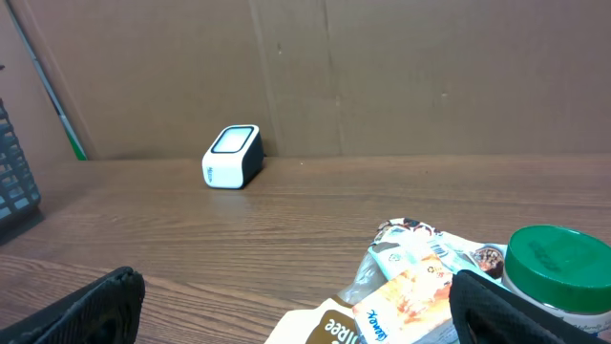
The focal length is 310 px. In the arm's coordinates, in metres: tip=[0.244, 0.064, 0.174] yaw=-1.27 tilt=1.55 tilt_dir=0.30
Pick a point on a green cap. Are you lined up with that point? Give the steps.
Green cap: pixel (558, 258)
Where the gripper would land if lowered vertically: below the image
Offset right in the image ≈ 0.168 m
Offset up in the image ≈ 0.101 m
Image right, in the arm's axes = (cos(yaw), sin(yaw)) = (cos(-1.27), sin(-1.27)) = (0.296, -0.955)
Image up, in the arm's axes = (-sin(yaw), cos(yaw)) = (0.955, 0.296)
Move = offset right * image right + offset up * image up = 0.168 * (0.296, -0.955) + 0.101 * (0.955, 0.296) = (0.146, -0.131) m
Target = tip + move = (0.244, 0.064) + (0.146, -0.131) = (0.390, -0.067) m
Length of the move = sqrt(0.146^2 + (-0.131)^2) = 0.196 m
Lined up (within 0.02 m)? 0.196 >= 0.02, so no
